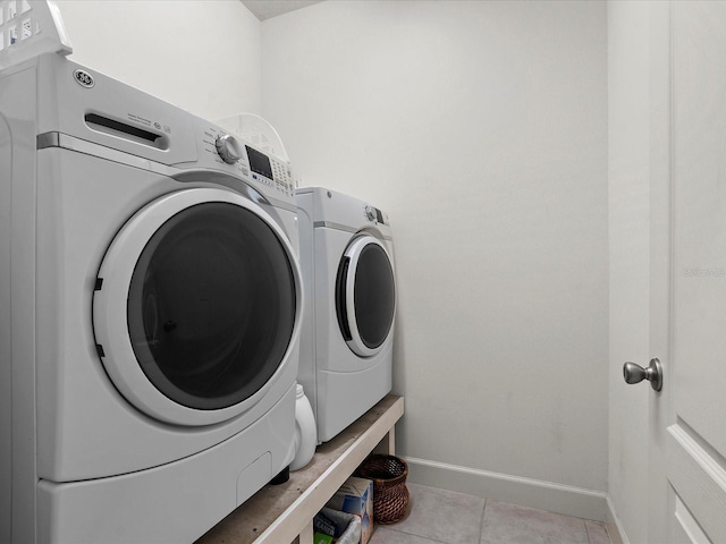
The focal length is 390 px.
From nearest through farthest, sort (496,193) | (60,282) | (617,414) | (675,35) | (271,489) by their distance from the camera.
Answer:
(60,282), (675,35), (271,489), (617,414), (496,193)

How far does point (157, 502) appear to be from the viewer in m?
0.71

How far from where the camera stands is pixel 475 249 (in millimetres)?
1778

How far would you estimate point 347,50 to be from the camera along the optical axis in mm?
2021

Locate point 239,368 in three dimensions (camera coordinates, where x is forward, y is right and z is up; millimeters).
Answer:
(876, -278, -219)

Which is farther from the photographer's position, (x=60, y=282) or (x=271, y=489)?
(x=271, y=489)

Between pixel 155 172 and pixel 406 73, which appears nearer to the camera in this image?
pixel 155 172

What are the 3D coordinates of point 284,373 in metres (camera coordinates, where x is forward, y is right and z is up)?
(1.02, -0.21, -0.27)

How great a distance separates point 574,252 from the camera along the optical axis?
1634 millimetres

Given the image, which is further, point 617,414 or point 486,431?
point 486,431

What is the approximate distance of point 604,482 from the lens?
1.59 meters

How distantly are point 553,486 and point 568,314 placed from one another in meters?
0.73

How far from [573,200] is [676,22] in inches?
39.6

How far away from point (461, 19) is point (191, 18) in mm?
1239

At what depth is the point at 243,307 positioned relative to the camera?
2.89ft

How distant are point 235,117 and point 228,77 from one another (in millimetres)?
400

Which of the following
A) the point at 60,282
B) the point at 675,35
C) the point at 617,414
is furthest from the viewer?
the point at 617,414

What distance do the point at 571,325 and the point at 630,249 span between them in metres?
0.46

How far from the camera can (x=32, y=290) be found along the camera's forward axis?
0.61m

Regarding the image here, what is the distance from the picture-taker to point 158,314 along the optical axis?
2.33 ft

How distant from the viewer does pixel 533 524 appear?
1.57 metres

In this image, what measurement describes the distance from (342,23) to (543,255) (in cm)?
156

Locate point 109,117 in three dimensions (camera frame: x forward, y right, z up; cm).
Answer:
(65, -43, 26)
